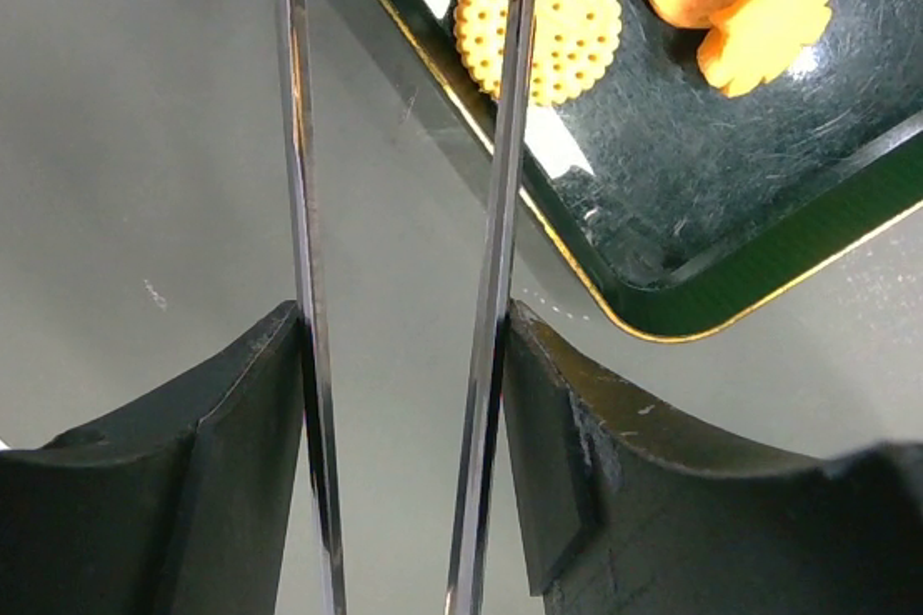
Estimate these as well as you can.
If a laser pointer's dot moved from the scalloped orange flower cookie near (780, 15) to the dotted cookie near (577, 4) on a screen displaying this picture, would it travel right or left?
Left
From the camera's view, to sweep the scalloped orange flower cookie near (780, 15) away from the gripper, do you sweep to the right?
Yes
